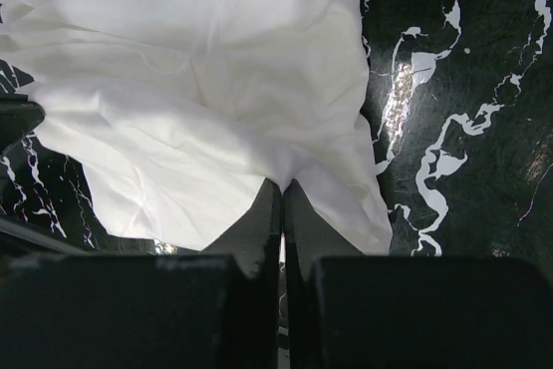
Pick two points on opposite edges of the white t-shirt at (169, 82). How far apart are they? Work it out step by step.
Actual size: about 19.9 cm
Edge pixels: (29, 95), (368, 66)
Size in pixels = sqrt((368 - 29)^2 + (95 - 66)^2) = 340 px
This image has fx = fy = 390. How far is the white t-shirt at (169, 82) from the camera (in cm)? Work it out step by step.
Distance = focal length * actual size / size in pixels = 390 * 19.9 / 340 = 22.8 cm
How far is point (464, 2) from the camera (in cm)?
18.7
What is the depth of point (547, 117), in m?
0.20
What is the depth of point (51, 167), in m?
0.35
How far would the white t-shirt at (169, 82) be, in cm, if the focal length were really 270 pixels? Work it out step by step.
Distance = focal length * actual size / size in pixels = 270 * 19.9 / 340 = 15.8 cm
